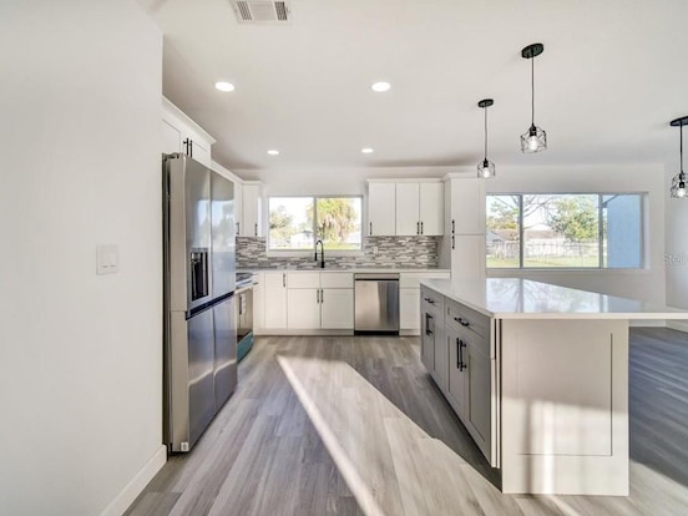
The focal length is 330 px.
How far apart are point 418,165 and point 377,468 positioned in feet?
13.7

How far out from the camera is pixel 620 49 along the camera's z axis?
2.17m

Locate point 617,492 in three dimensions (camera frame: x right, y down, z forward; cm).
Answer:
(131, 114, 167)

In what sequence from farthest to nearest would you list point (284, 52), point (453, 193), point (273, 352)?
point (453, 193), point (273, 352), point (284, 52)

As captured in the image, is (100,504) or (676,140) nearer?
(100,504)

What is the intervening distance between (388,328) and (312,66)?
336cm

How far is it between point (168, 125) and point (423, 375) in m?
2.96

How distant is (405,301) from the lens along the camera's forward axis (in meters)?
4.57

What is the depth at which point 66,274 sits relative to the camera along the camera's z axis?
115 centimetres

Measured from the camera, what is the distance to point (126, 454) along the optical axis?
1.48m

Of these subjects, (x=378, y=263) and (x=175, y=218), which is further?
(x=378, y=263)

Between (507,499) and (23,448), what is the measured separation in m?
1.98

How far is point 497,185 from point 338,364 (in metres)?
3.66

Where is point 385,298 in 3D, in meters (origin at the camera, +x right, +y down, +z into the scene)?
(0.56, 0.56, 4.55)

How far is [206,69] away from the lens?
87.8 inches

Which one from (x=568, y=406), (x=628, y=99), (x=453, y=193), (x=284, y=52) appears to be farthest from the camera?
(x=453, y=193)

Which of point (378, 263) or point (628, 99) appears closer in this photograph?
point (628, 99)

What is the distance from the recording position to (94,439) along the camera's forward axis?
4.19 feet

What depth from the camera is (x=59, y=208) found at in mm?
1124

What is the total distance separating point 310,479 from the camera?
5.57 ft

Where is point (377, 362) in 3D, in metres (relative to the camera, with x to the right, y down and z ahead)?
(0.34, 1.10, 3.51)

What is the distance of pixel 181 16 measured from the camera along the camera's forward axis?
5.66 feet

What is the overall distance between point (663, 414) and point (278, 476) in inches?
107
